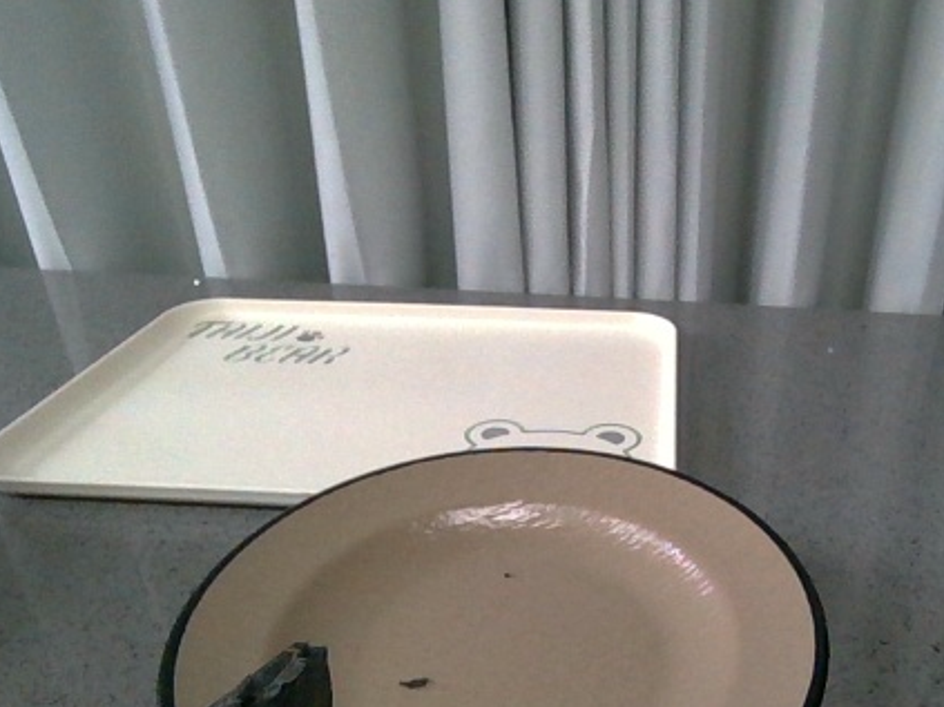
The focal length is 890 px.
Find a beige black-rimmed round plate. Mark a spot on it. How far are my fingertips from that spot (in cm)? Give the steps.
Where the fingertips would meet: at (670, 672), depth ≈ 10.0 cm
Beige black-rimmed round plate: at (579, 645), depth ≈ 34.4 cm
Forward = object depth - fingertip depth = 34.4 - 10.0 = 24.4 cm
Right of the fingertips ≈ -1.6 cm
Down from the fingertips ≈ 4.4 cm
Distance = √(forward² + right² + down²) = √(24.4² + (-1.6)² + 4.4²) = 24.8 cm
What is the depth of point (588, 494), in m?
0.389
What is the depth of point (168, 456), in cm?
49.6
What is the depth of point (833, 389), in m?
0.586
